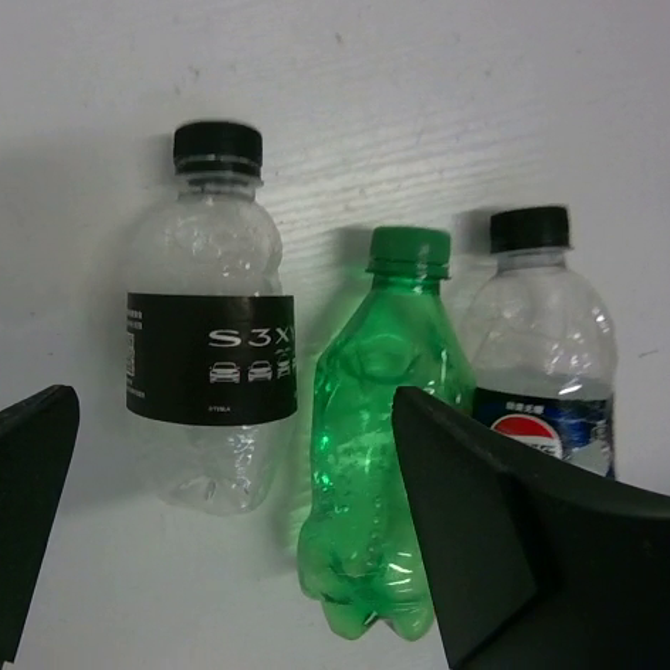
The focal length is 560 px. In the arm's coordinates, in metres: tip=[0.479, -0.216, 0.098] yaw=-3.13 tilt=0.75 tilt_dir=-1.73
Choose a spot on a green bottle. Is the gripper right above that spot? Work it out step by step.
Green bottle: pixel (359, 555)
Where the gripper would land: (224, 377)
Gap right in the image ≈ 0.053 m
Gap up in the image ≈ -0.079 m
Image right, in the arm's axes = (cos(yaw), sin(yaw)) = (cos(-3.13), sin(-3.13)) = (-1.000, -0.012)
Image up, in the arm's axes = (-sin(yaw), cos(yaw)) = (0.012, -1.000)
Move = gap right × image right + gap up × image up = 0.053 × (-1.000, -0.012) + (-0.079) × (0.012, -1.000) = (-0.054, 0.078) m
New position = tip + move = (0.479, -0.216) + (-0.054, 0.078) = (0.425, -0.138) m
Distance to move = √((-0.054)² + 0.078²) = 0.095 m
Lined up (within 0.02 m)? 0.095 ≥ 0.02, so no
